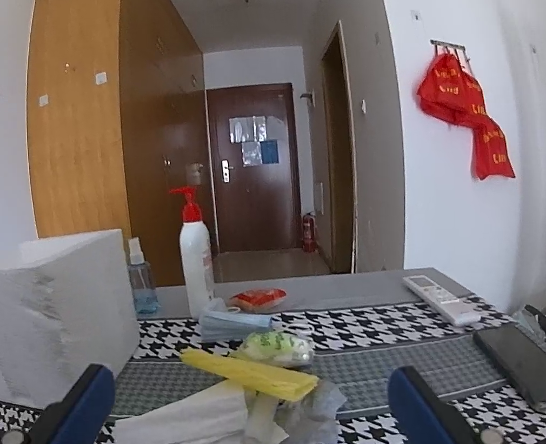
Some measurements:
From the camera's point of view, is the small blue spray bottle at pixel (x=141, y=283) more than 20 centimeters away? Return a boolean. True
How much distance separates the camera from the remote at pixel (x=440, y=297)? 45.7 centimeters
Distance of the spot at pixel (x=66, y=303) from the lens? 25.1 centimeters
What's the spatial distance between the white pump bottle at pixel (x=195, y=256) and the red packet at pixel (x=259, y=298)? 11.7 centimeters
Checking: how far is the yellow folded cloth at pixel (x=251, y=373) from my camera right now? 25.2 centimeters
the depth at the folded white cloth at pixel (x=191, y=426)? 22.3 centimeters
Given 10 centimeters, is the white foam box at pixel (x=45, y=310) nearer the camera than that? Return a boolean. False
how far the yellow folded cloth at pixel (x=251, y=373) from the black phone at pixel (x=521, y=364) 29.9 centimeters
